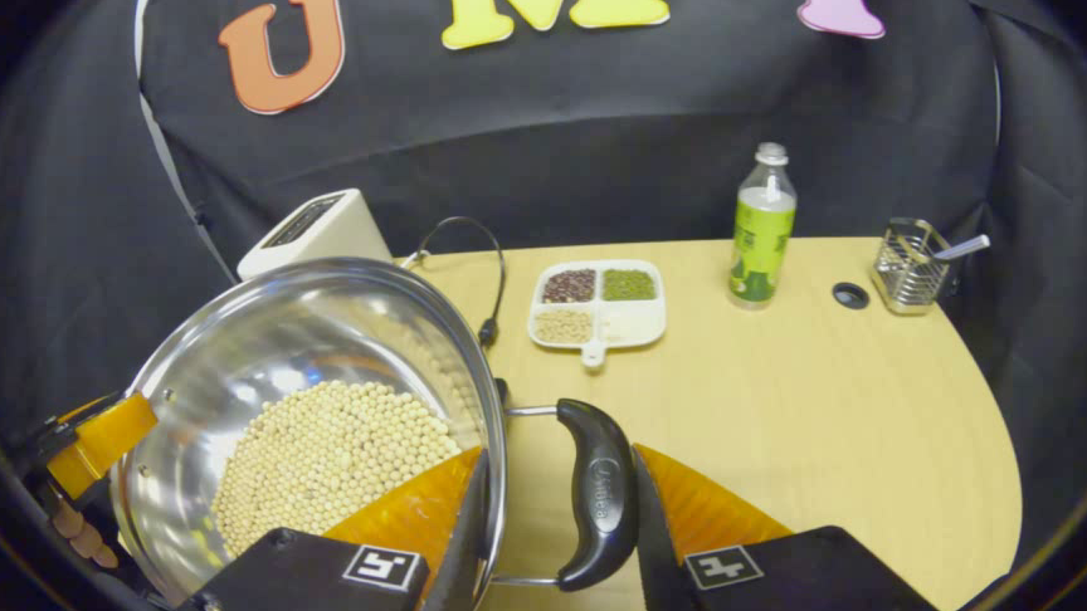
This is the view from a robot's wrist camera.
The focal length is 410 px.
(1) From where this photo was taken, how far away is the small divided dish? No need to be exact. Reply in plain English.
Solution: From the viewpoint of this photo, the small divided dish is 18 in away.
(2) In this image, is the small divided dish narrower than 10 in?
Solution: Yes.
